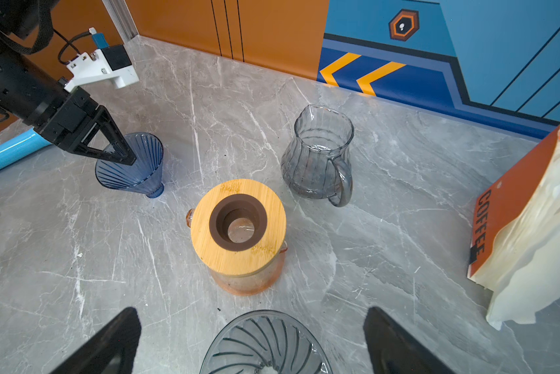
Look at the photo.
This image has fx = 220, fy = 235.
Tool tip moves 10 in along its heading. Still short of the grey pitcher seen at [316, 158] afterwards? Write 1 for yes and 0 for no.
=> 0
Which way to the grey pitcher seen at [316, 158] from the tool tip, left or right? Use a full sentence.
=> In this image, the grey pitcher seen at [316, 158] sits on the gripper's right.
